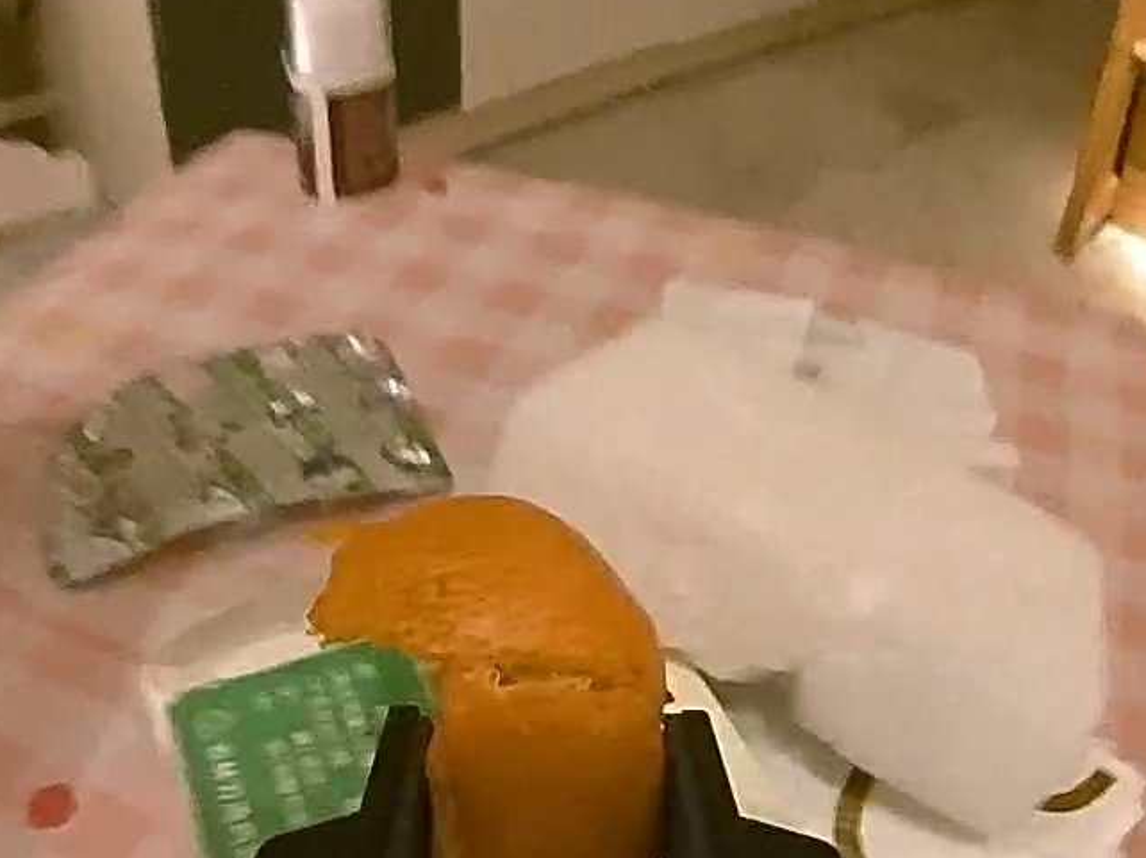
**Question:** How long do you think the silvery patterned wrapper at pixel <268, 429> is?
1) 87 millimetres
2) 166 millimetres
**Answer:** 1

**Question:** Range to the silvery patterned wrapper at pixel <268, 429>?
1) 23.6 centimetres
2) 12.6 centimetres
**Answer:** 1

